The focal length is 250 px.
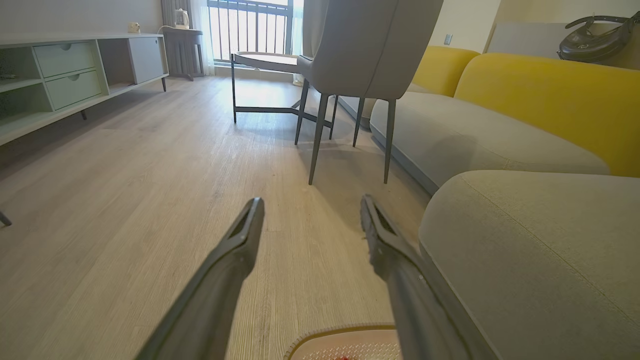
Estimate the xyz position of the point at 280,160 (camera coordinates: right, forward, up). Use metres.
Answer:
(-0.202, 1.333, 0.060)

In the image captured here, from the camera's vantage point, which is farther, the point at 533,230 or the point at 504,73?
the point at 504,73

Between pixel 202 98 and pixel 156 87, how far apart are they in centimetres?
59.9

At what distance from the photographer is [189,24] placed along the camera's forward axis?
9.697 ft

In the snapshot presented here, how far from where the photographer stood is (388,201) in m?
1.09

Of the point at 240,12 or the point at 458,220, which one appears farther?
the point at 240,12

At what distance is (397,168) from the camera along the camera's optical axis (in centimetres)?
139.4

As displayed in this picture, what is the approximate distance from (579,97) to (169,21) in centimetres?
389.6

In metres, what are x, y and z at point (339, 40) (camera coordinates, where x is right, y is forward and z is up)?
(0.080, 0.883, 0.476)

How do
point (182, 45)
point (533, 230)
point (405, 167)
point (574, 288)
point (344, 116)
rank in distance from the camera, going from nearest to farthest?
point (574, 288) → point (533, 230) → point (405, 167) → point (344, 116) → point (182, 45)

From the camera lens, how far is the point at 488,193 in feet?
1.79

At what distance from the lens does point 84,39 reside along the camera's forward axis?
1.25 m

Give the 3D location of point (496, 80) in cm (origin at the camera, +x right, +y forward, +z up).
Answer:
(113.5, 151.6, 57.8)

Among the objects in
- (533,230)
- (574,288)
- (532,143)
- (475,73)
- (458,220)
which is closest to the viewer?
(574,288)

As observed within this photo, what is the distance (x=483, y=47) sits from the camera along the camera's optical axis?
2.17 m

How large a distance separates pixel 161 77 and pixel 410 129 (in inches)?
86.04

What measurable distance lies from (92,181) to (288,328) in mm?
1033

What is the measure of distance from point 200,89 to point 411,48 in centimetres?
233.5

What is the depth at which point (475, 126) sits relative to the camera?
1.00 m

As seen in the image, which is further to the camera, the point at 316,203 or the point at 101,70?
the point at 101,70

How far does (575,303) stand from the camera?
1.110 ft

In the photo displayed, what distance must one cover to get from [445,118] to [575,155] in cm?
48.0

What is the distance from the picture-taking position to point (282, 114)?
6.759 ft
